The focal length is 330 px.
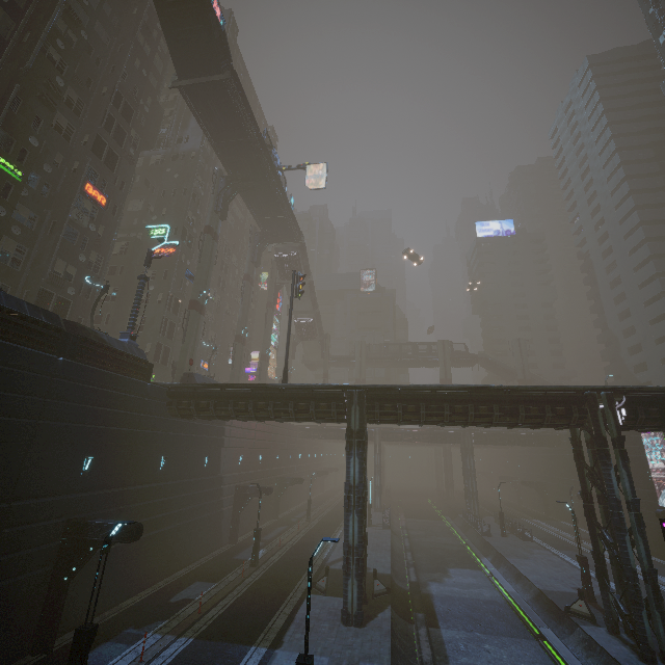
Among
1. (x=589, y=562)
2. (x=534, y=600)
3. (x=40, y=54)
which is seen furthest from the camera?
(x=589, y=562)

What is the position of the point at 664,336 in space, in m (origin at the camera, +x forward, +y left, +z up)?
(47.69, -47.61, -0.52)

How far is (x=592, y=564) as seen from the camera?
2858 centimetres

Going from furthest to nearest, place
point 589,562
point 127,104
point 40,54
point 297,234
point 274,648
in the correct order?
point 297,234, point 127,104, point 589,562, point 40,54, point 274,648

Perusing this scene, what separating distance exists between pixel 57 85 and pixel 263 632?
39.0 meters

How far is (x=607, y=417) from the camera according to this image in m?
18.3

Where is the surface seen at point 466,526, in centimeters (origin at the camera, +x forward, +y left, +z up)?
(4416, -1773, -2573)

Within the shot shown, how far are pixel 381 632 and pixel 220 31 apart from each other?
1659 inches

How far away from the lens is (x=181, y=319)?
139 feet

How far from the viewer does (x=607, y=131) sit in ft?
192

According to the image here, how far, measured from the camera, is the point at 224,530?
99.0ft

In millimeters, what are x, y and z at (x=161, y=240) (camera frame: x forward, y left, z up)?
(23422, 12040, 6478)

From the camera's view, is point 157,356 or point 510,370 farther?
point 510,370

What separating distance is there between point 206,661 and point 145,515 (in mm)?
9321

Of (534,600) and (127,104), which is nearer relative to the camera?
(534,600)

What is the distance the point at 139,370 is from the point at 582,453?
27356 millimetres

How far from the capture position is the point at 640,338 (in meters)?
51.8

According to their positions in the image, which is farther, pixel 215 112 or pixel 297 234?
pixel 297 234

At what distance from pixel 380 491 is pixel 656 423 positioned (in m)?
39.1

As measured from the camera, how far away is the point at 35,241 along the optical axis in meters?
24.7

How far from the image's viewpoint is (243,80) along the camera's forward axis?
6262 centimetres

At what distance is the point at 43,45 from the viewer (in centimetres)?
2458

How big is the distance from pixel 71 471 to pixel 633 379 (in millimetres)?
71603
